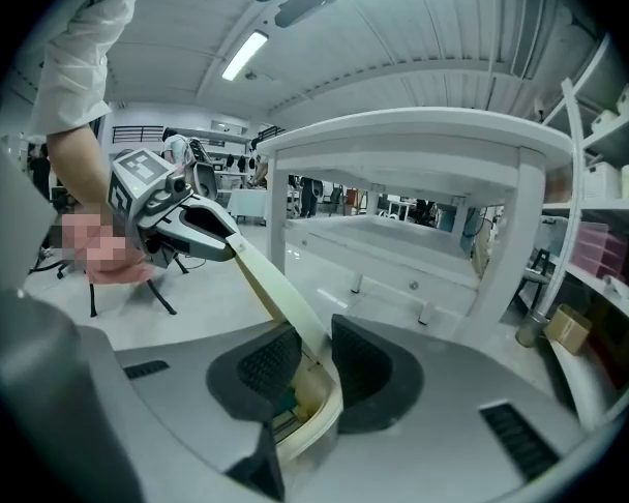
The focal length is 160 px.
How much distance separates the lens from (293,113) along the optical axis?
330.4 centimetres

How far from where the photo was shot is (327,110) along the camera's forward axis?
307.1 centimetres

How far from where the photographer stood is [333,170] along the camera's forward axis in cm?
53.8

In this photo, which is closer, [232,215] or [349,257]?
[349,257]

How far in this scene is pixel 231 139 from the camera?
9.703ft

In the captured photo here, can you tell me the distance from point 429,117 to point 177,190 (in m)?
0.334

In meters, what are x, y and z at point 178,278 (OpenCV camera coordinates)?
(-1.097, 0.238, 1.033)

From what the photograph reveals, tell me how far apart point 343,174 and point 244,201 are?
253.3 centimetres

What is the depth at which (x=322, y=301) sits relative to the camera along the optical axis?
104.7 cm

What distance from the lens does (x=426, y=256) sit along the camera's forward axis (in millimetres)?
265

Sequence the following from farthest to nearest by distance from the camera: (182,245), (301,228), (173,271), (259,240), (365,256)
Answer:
(259,240) > (173,271) > (301,228) > (365,256) > (182,245)

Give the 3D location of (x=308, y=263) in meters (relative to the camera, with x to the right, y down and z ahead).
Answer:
(-0.058, 0.122, 1.589)

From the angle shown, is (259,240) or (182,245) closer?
(182,245)

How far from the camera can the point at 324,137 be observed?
0.779ft

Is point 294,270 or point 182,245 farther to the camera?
point 294,270

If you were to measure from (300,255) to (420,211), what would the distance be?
4.170 m

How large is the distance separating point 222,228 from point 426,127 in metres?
0.306

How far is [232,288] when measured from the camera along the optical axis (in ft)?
3.487

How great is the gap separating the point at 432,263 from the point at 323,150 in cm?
28.7

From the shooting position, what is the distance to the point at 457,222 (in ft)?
1.986

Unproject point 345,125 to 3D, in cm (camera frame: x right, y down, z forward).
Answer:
(4.5, -18.8, 19.1)

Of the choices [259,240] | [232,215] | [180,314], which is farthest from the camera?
[232,215]

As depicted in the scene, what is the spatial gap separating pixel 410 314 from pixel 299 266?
1019 millimetres
